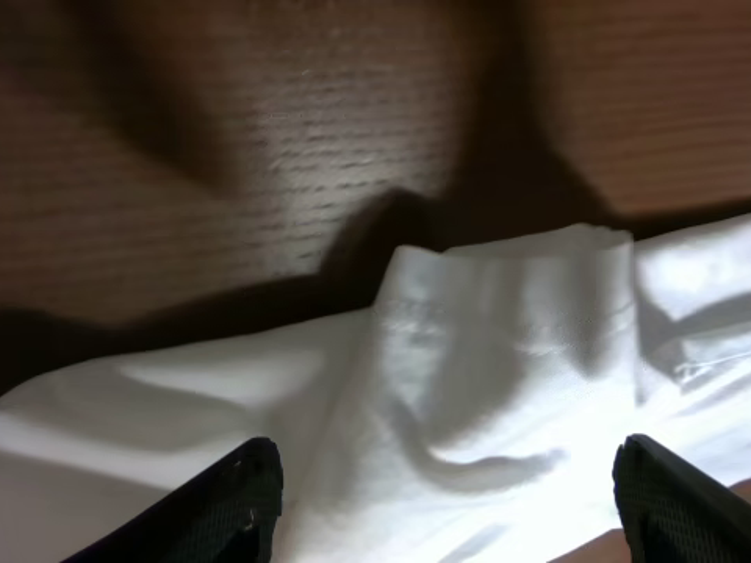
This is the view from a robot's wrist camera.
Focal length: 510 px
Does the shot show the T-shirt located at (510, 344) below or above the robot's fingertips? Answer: In the shot, the T-shirt located at (510, 344) is above the robot's fingertips.
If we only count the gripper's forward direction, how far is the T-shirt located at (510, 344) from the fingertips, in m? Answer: Approx. 0.040 metres.
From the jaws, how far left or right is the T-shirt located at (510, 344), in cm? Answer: 1.7 centimetres right, more or less.
